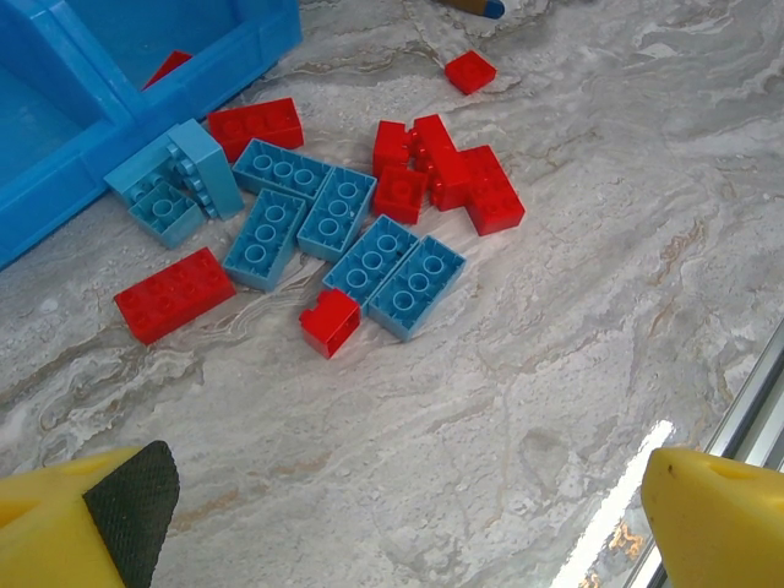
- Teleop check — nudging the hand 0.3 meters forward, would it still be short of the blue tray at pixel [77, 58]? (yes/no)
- no
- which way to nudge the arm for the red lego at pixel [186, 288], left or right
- left
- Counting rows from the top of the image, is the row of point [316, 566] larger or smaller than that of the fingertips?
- larger
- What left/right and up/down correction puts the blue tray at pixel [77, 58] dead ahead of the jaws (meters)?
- 0.190 meters to the left, 0.077 meters up
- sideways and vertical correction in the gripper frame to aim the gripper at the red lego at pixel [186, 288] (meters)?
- 0.134 meters to the left, 0.052 meters down
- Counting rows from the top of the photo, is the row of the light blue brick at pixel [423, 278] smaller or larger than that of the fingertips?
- smaller
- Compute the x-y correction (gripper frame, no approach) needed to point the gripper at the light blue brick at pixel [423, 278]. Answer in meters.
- 0.012 meters to the right, 0.050 meters down
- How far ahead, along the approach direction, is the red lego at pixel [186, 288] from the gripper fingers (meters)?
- 0.198 meters
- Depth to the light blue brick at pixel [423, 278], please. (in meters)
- 0.305 meters
